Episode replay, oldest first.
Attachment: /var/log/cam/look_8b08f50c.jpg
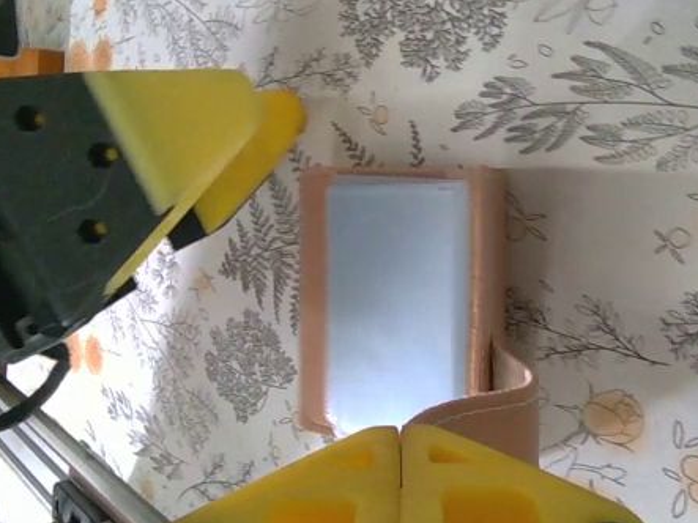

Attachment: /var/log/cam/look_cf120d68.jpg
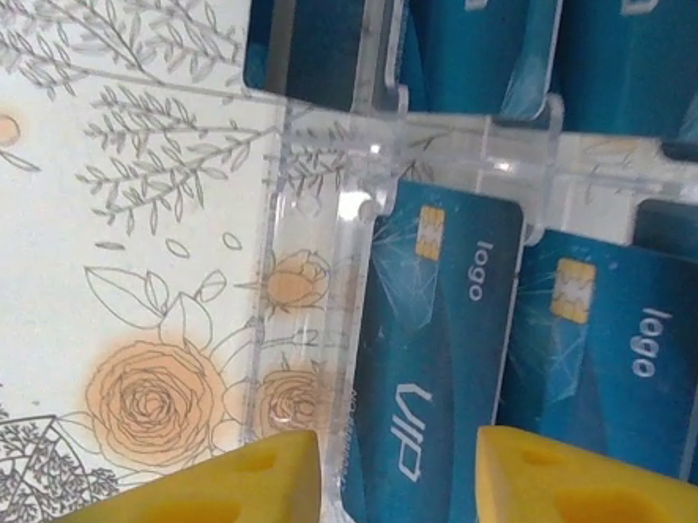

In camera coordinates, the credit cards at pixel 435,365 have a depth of 5.1 inches.
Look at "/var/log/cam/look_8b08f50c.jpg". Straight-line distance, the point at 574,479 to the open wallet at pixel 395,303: 3.1 inches.
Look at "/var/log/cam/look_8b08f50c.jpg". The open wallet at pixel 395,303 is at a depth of 8.1 inches.
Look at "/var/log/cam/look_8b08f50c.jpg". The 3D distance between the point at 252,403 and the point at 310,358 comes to 3.6 inches.
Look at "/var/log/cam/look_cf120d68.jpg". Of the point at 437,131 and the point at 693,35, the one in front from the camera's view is the point at 693,35.
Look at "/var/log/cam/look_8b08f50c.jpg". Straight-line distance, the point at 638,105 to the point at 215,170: 4.7 inches.
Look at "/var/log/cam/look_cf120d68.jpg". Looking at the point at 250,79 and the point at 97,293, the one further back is the point at 97,293.
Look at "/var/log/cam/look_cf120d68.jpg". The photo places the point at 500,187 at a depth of 4.6 inches.
